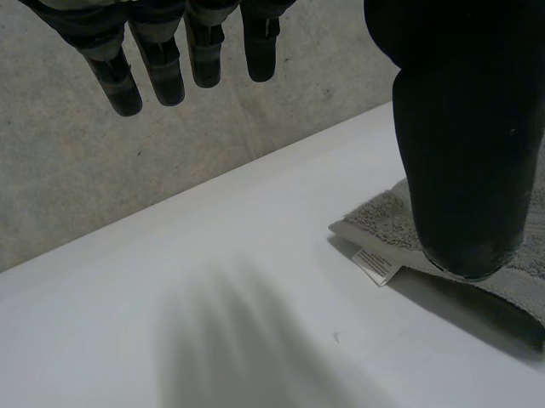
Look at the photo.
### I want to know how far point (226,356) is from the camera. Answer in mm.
309 millimeters.

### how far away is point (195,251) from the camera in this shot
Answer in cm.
47.3 centimeters.

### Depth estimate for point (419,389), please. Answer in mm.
232 millimeters.

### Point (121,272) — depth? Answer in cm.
47.8 centimeters.

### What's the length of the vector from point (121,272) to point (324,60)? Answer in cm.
58.2 centimeters.

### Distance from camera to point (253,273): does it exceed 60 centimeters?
No.

